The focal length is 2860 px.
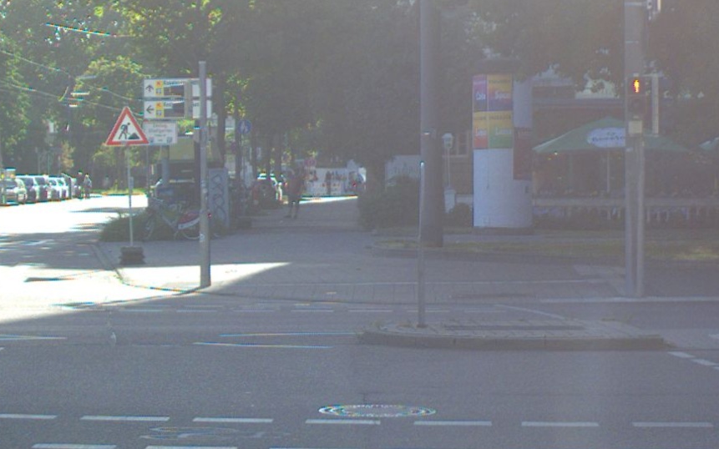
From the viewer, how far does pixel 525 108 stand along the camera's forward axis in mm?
66265

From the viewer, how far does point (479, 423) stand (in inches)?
720

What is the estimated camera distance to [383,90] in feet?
238

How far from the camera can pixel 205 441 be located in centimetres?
1697

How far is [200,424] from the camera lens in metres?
18.1

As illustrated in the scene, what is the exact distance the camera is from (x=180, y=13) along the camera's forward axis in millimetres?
79328
